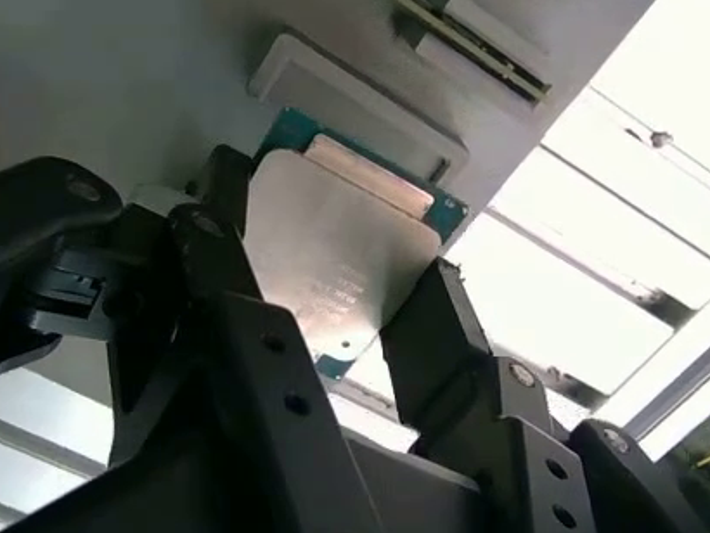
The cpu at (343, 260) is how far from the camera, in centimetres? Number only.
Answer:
14.2
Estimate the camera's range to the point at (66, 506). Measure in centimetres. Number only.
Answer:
6.3
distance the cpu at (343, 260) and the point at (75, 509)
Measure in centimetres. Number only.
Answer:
8.7
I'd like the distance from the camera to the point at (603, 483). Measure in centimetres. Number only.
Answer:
10.9
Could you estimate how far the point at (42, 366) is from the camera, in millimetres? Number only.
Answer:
212
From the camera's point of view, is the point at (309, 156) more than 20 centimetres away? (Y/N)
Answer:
N
